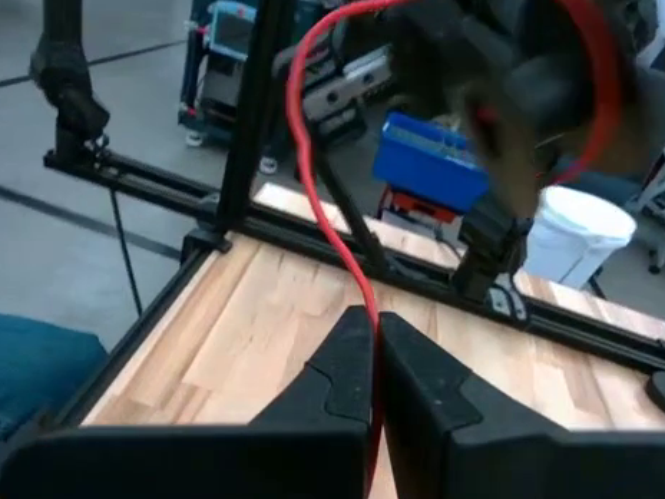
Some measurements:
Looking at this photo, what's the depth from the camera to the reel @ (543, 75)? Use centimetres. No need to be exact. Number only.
15

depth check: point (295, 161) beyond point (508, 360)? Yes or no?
Yes

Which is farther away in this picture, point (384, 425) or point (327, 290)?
point (327, 290)

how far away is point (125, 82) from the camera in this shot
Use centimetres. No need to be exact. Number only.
301

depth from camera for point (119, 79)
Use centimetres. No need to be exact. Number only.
303

